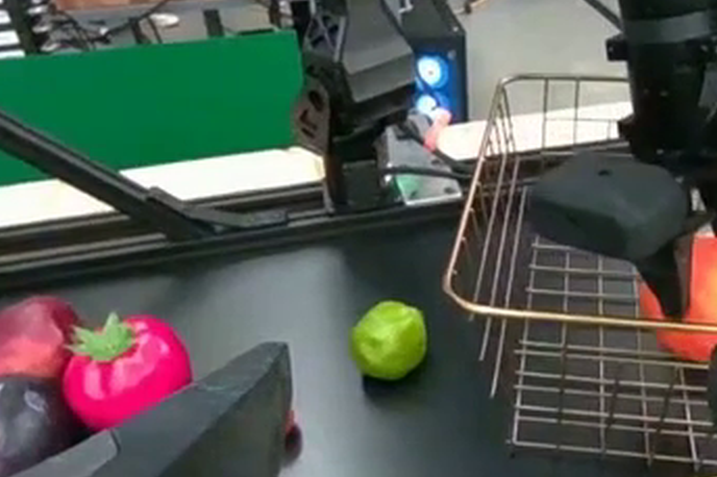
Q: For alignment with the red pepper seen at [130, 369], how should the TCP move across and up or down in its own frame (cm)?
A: left by 19, down by 13
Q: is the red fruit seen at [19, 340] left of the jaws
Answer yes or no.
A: yes
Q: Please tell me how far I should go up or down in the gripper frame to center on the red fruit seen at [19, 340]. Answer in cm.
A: down by 13
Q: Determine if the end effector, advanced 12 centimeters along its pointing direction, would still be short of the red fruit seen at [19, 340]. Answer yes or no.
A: yes
